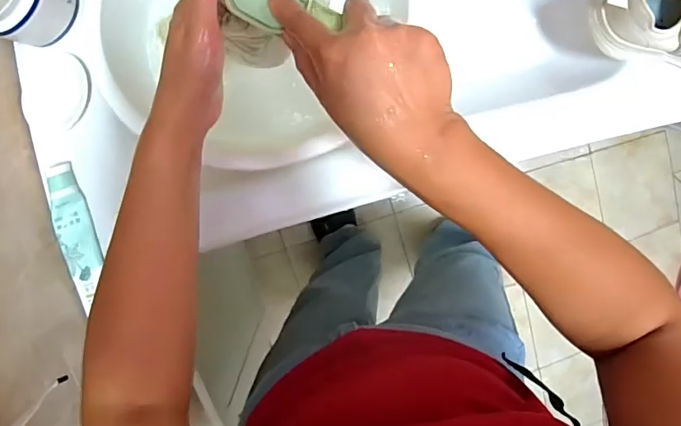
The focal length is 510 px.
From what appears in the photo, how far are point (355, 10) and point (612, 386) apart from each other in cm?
31.6

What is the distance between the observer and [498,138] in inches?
21.22

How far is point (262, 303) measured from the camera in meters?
1.190

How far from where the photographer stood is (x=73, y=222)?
0.507 metres

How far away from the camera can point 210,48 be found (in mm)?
334

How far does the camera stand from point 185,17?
1.066 ft

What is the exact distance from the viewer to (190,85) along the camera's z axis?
33.4 centimetres

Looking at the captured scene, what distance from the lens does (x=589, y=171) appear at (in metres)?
1.310

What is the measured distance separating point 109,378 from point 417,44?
0.299 meters

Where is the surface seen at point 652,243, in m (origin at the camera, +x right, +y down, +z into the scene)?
(0.969, 0.088, 1.360)

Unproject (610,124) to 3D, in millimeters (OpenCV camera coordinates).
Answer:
(309, -105, 519)

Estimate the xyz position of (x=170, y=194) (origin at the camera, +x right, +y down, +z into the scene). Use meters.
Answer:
(-0.120, -0.014, 0.345)

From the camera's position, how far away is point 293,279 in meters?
1.272

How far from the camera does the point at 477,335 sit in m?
0.579
